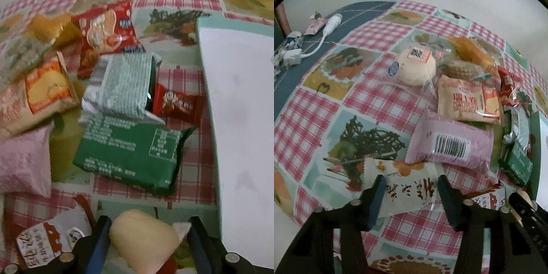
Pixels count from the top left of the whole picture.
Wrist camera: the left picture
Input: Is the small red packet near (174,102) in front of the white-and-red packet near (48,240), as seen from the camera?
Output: no
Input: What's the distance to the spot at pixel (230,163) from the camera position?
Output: around 0.133 metres
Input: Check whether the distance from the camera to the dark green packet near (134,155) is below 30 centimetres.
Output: yes
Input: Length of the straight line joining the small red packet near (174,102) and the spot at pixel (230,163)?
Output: around 0.062 metres
